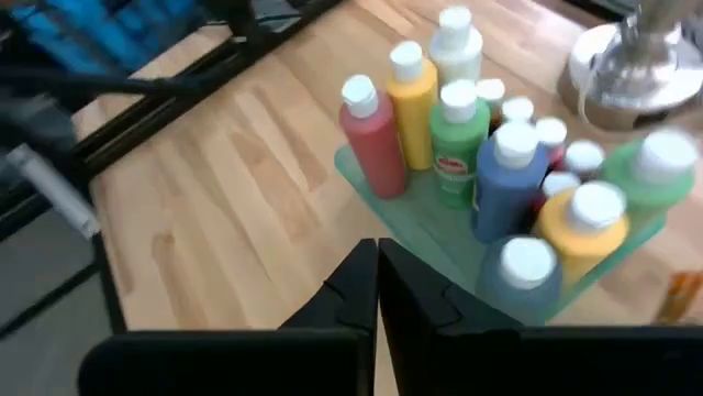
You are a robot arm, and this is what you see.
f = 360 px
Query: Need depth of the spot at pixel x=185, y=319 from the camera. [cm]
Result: 43.0 centimeters
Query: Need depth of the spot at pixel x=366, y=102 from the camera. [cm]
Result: 29.7 centimeters
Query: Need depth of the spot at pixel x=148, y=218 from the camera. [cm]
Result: 51.6 centimeters
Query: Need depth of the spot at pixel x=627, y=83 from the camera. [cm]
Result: 36.9 centimeters
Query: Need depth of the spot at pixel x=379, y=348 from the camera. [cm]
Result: 36.1 centimeters
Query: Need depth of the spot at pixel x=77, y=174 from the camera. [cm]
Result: 56.6 centimeters
